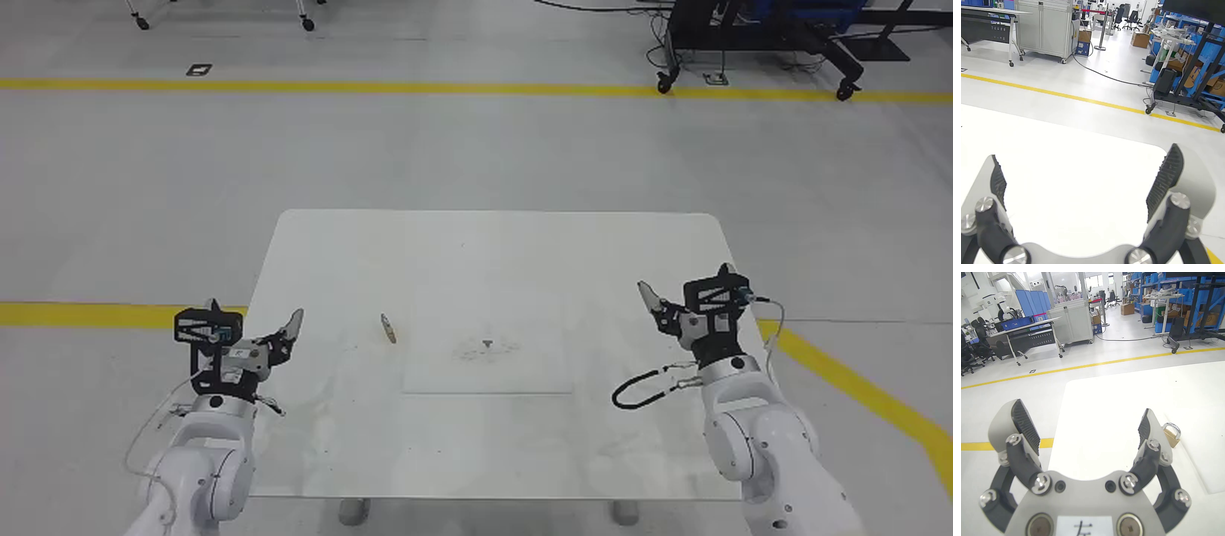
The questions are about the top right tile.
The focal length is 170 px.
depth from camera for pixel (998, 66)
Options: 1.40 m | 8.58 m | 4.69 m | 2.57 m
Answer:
2.57 m
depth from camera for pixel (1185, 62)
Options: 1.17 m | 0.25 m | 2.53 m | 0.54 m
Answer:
2.53 m
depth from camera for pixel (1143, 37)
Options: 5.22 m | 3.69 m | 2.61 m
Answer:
5.22 m
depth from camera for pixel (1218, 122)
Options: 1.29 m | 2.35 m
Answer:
2.35 m
